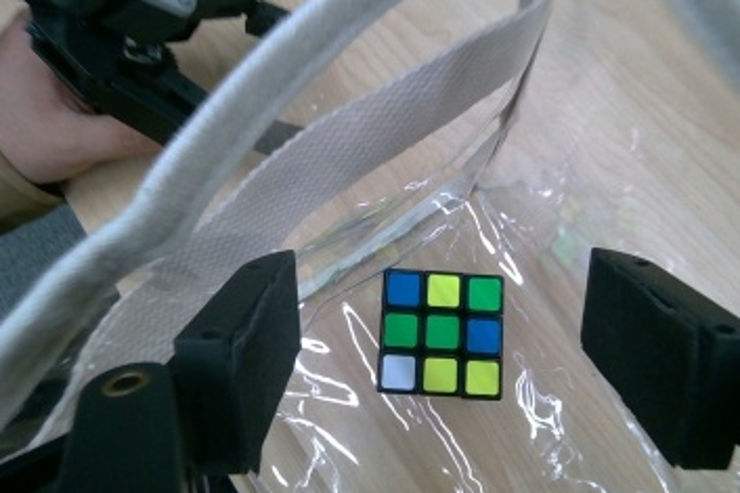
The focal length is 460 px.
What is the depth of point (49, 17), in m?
0.19
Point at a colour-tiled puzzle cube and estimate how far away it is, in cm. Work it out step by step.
Position in the image: (441, 305)
Opposite edges: (439, 394), (446, 274)
Apparent size = sqrt((446 - 439)^2 + (394 - 274)^2) = 120 px
Physical size ≈ 5.3 cm
Depth = focal length * physical size / apparent size = 460 * 5.3 / 120 = 20.3 cm
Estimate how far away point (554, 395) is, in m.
0.25
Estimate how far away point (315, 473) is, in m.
0.25
